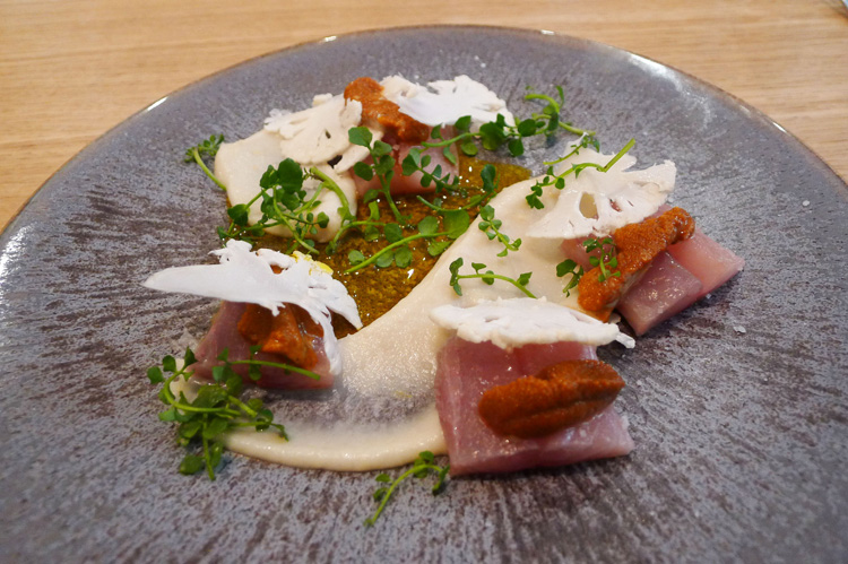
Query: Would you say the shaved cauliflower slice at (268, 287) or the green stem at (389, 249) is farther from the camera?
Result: The green stem, it's more distant.
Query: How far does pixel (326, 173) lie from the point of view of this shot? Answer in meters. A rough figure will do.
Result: The camera is 0.20 m from pixel (326, 173).
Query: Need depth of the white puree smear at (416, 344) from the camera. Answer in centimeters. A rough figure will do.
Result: 16 cm or so.
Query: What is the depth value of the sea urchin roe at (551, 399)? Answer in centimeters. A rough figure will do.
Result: Maybe 13 cm.
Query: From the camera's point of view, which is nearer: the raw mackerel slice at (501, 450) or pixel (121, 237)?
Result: The raw mackerel slice at (501, 450) is the nearer one.
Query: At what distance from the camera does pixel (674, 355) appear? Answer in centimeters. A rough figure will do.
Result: It's roughly 16 cm from the lens.
